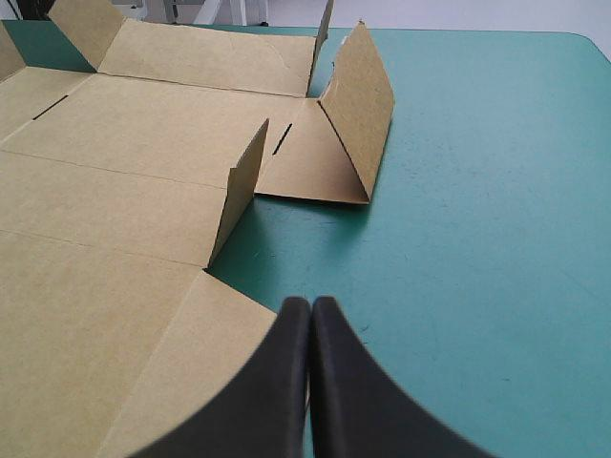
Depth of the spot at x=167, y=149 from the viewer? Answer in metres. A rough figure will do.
Around 0.47 metres.

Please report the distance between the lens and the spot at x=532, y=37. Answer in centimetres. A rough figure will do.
Around 68 centimetres.

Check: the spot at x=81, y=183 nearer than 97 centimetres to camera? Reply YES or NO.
YES.

